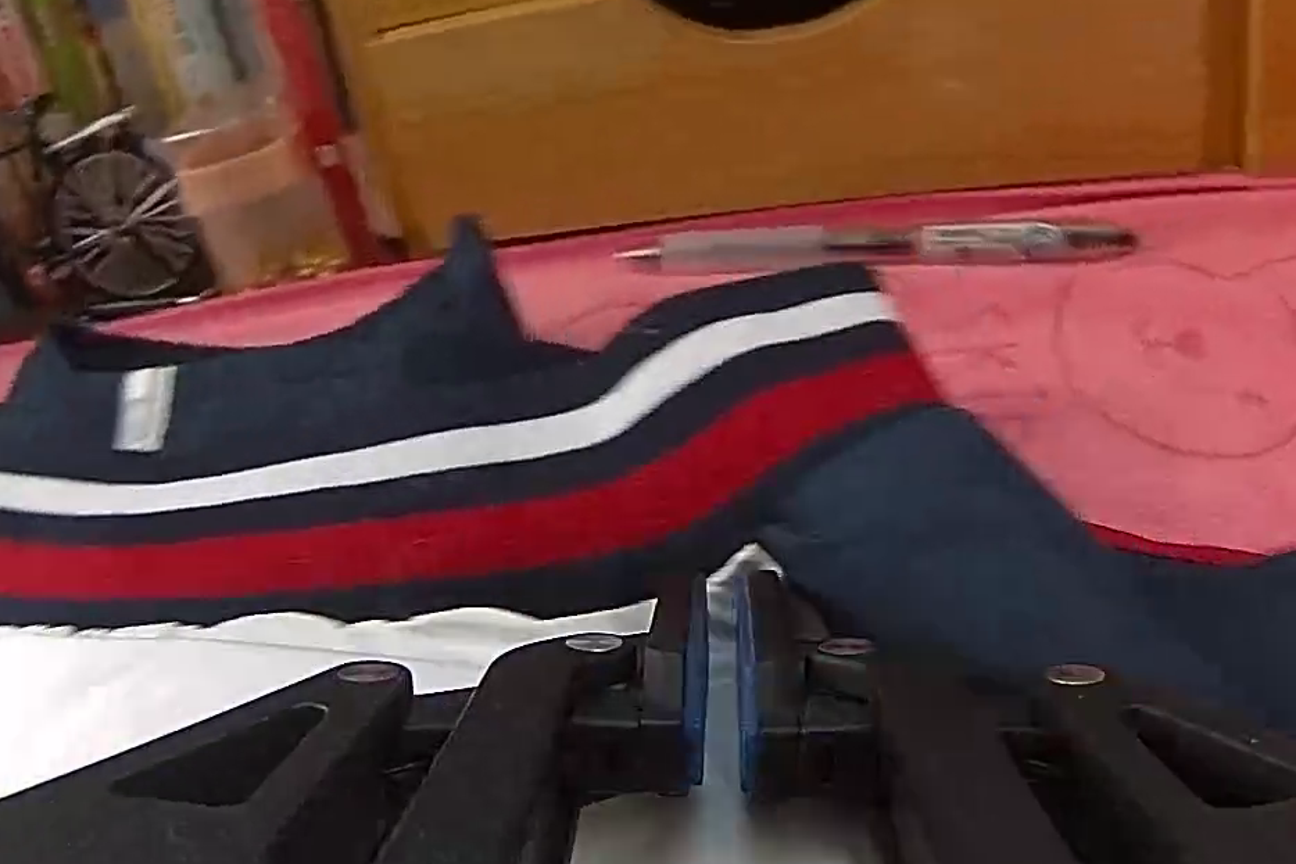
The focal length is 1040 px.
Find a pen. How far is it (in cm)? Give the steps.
Location: (999, 242)
Edges: (619, 253), (1135, 238)
Span in the image = √((1135 - 619)² + (253 - 238)²) = 516 px
Real span ≈ 14.1 cm
Distance from the camera = focal length · real span / span in the image = 1040 · 14.1 / 516 = 28.4 cm
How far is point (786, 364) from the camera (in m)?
0.18
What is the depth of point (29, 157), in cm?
33.3
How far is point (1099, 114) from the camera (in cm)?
26.5
